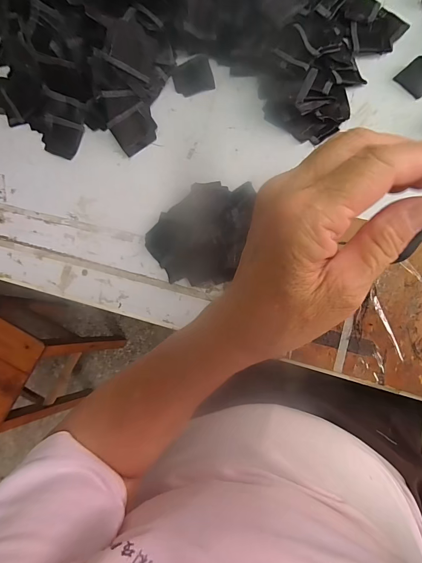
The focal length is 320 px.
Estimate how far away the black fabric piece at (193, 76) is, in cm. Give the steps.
Endpoints: (173, 82), (211, 70)
Actual span ≈ 5.5 cm
Apparent span = √((211 − 173)² + (82 − 70)²) = 40 px
Distance from the camera = focal length × actual span / apparent span = 320 × 5.5 / 40 = 44.0 cm
